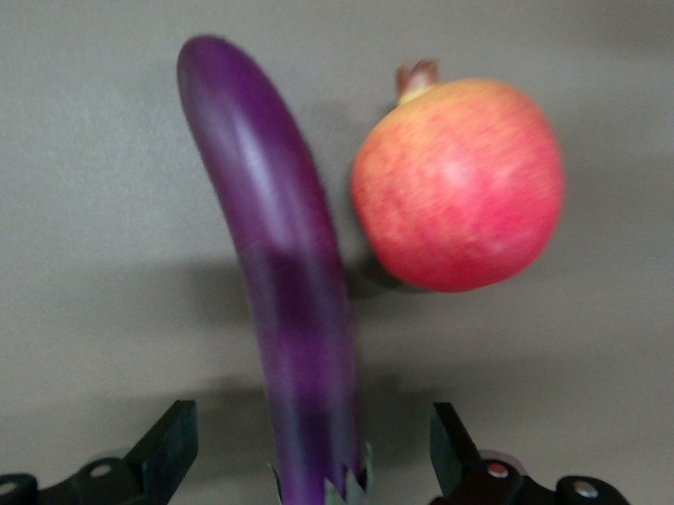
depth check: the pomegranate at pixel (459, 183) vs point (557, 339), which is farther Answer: point (557, 339)
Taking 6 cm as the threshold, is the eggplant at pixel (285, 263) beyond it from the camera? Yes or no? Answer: Yes.
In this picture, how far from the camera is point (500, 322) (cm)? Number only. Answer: 21.4
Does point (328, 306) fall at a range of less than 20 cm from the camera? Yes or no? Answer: Yes.
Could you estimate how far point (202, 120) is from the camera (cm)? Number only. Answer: 14.4
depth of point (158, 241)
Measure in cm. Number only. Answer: 17.6
